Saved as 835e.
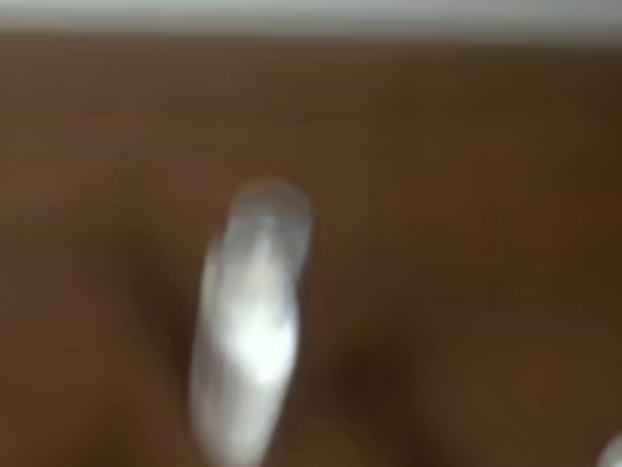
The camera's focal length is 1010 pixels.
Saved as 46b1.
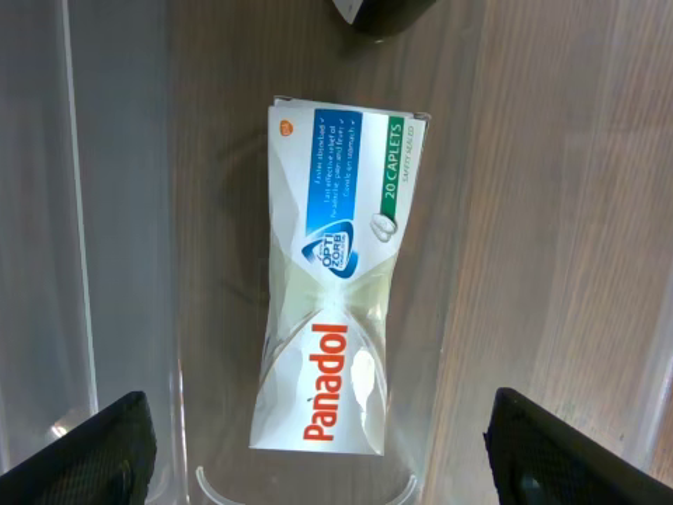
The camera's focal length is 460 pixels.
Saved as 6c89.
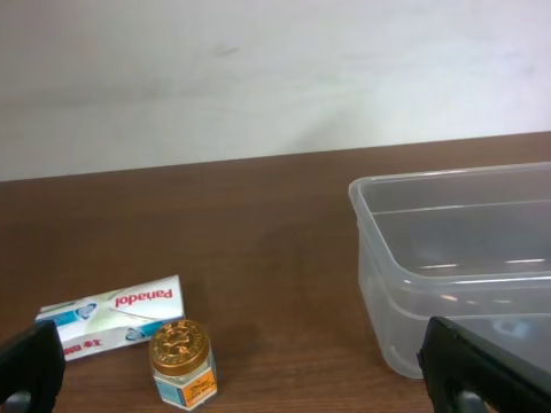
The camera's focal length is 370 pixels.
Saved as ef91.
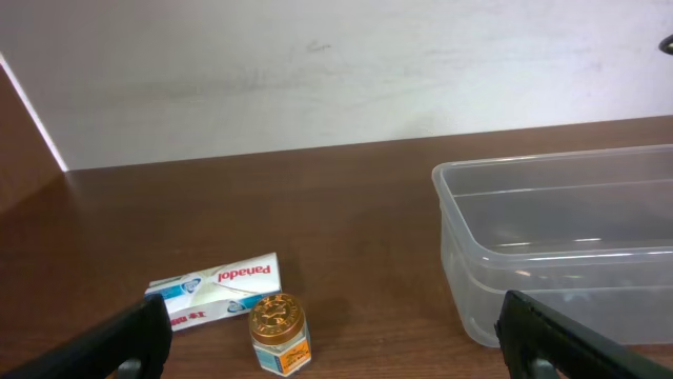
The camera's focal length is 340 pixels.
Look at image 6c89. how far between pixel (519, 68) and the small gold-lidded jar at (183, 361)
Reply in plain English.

As the crow flies, pixel (519, 68) to the small gold-lidded jar at (183, 361) is 0.635 m.

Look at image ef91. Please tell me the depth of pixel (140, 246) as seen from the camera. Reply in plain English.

Pixel (140, 246) is at a depth of 0.421 m.

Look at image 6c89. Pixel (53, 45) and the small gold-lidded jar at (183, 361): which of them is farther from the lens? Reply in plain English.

When pixel (53, 45) and the small gold-lidded jar at (183, 361) are compared by camera distance, the farther is pixel (53, 45).

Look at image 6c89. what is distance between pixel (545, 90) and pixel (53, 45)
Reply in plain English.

The distance of pixel (545, 90) from pixel (53, 45) is about 0.753 m.

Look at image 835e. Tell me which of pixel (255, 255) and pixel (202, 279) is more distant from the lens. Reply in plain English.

Of pixel (255, 255) and pixel (202, 279), the one farther from the camera is pixel (202, 279).

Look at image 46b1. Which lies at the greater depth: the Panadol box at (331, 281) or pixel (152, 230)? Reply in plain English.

Between the Panadol box at (331, 281) and pixel (152, 230), the more distant from the lens is pixel (152, 230).

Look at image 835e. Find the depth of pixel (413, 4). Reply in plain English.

The depth of pixel (413, 4) is 0.651 m.

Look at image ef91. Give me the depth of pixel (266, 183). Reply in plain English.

By my estimate, pixel (266, 183) is 0.530 m from the camera.

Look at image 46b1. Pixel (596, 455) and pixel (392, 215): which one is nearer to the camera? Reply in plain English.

Comparing how far pixel (596, 455) and pixel (392, 215) are from the camera, the nearer is pixel (596, 455).

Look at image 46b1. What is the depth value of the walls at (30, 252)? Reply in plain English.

The walls at (30, 252) have a depth from the camera of 0.180 m.

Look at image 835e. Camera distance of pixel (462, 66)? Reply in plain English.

Along the camera's viewing axis, pixel (462, 66) is 0.666 m out.

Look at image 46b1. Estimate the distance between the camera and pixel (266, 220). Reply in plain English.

The estimated depth of pixel (266, 220) from the camera is 0.179 m.

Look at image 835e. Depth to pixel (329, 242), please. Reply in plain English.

The image puts pixel (329, 242) at a depth of 0.564 m.

